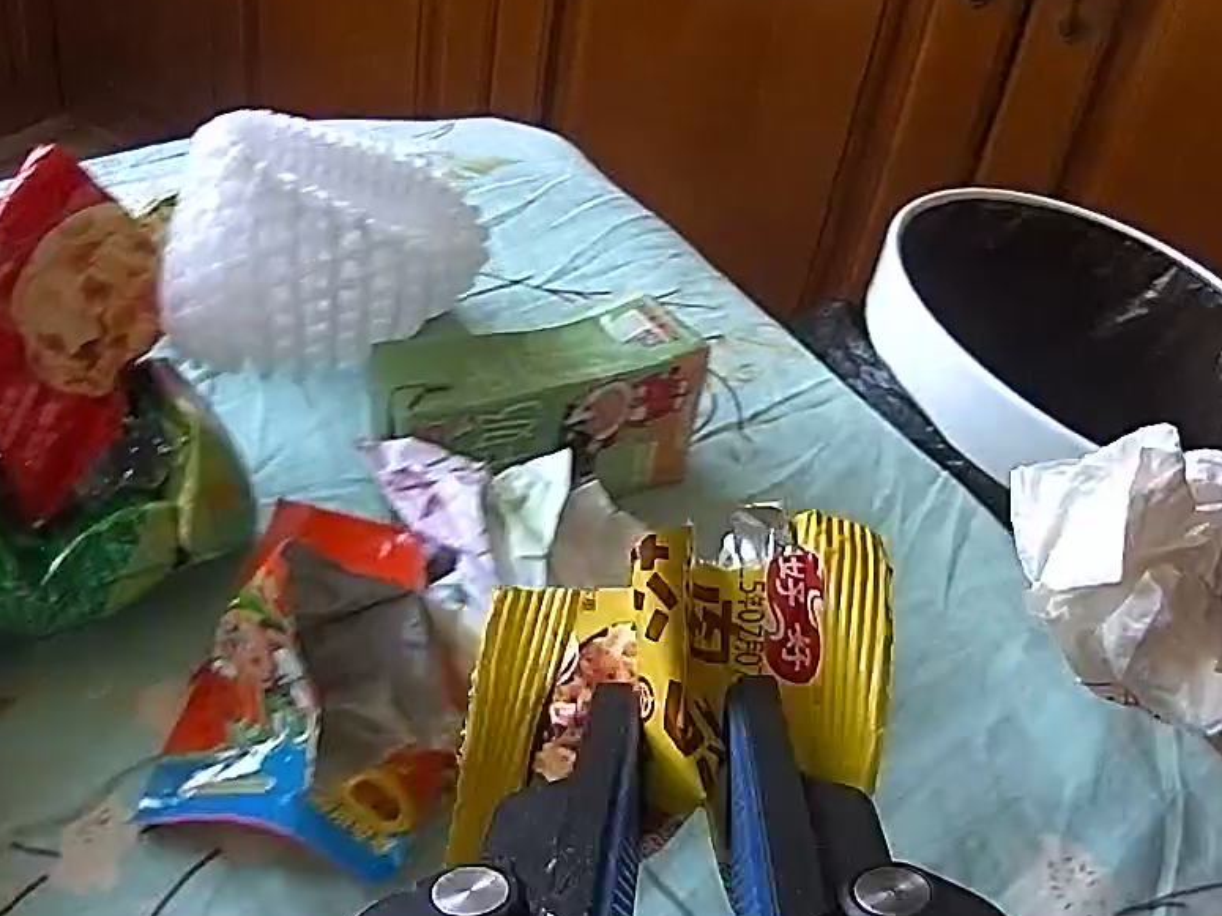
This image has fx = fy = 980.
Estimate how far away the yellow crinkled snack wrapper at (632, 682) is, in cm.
12.4
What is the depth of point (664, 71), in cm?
76.3
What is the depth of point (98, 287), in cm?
20.3
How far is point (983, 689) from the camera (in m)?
0.236
